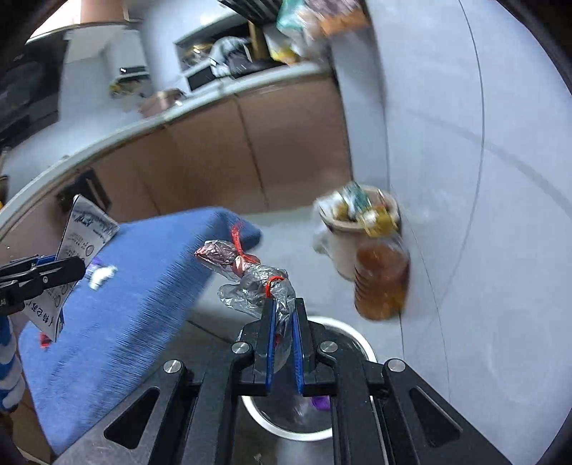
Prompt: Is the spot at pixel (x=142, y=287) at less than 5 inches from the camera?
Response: No

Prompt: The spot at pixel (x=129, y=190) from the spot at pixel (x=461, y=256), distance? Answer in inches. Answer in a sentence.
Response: That's roughly 44.6 inches.

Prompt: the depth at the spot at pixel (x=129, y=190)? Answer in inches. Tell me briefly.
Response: 31.1 inches or so.

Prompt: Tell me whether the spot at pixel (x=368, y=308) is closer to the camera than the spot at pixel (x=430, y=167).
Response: No

